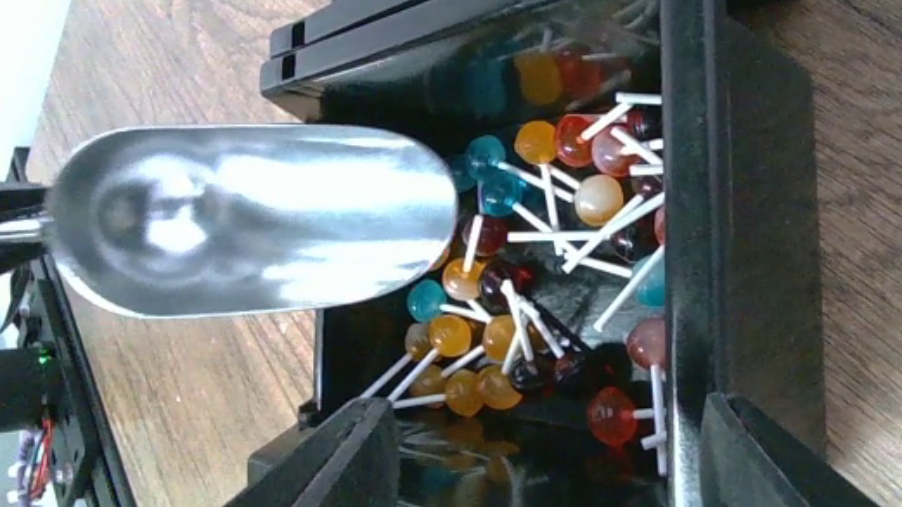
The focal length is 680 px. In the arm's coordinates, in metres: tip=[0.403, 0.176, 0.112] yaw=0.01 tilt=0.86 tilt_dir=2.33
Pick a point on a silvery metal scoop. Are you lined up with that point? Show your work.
Silvery metal scoop: at (269, 218)
Where the gripper would land if lowered straight down: (788, 377)
Error right in the picture ~ -0.131 m
Error up in the picture ~ 0.043 m
Picture right, in the arm's axes = (cos(yaw), sin(yaw)) = (cos(0.01), sin(0.01)) = (1.000, 0.010)
Picture up, in the arm's axes = (-sin(yaw), cos(yaw)) = (-0.010, 1.000)
Move = error right * picture right + error up * picture up = -0.131 * (1.000, 0.010) + 0.043 * (-0.010, 1.000) = (-0.131, 0.042) m
Target = tip + move = (0.403, 0.176) + (-0.131, 0.042) = (0.272, 0.218) m
Length of the move = sqrt((-0.131)**2 + 0.042**2) = 0.138 m
Lined up (within 0.02 m)? 0.138 >= 0.02, so no
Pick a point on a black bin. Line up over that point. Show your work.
Black bin: at (518, 504)
Where the gripper would land if lowered straight down: (788, 377)
Error right in the picture ~ -0.037 m
Error up in the picture ~ -0.025 m
Picture right, in the arm's axes = (cos(yaw), sin(yaw)) = (cos(0.01), sin(0.01)) = (1.000, 0.010)
Picture up, in the arm's axes = (-sin(yaw), cos(yaw)) = (-0.010, 1.000)
Move = error right * picture right + error up * picture up = -0.037 * (1.000, 0.010) + (-0.025) * (-0.010, 1.000) = (-0.037, -0.025) m
Target = tip + move = (0.403, 0.176) + (-0.037, -0.025) = (0.366, 0.151) m
Length of the move = sqrt((-0.037)**2 + (-0.025)**2) = 0.045 m
Lined up already (within 0.02 m)? 0.045 >= 0.02, so no
